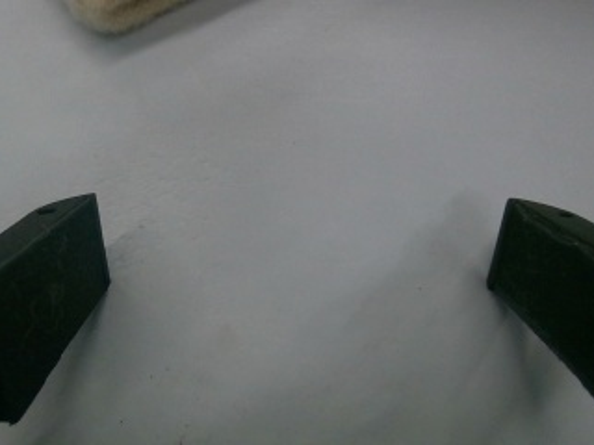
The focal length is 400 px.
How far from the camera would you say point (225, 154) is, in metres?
0.112 m.

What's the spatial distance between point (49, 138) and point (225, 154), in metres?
Somewhere around 0.050 m.

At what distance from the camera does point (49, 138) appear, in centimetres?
The camera is 10.9 cm from point (49, 138).

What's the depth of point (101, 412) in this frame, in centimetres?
Estimated at 8.3 cm.

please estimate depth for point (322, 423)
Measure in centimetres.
Depth: 8.6 cm.

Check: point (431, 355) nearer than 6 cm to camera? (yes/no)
No.

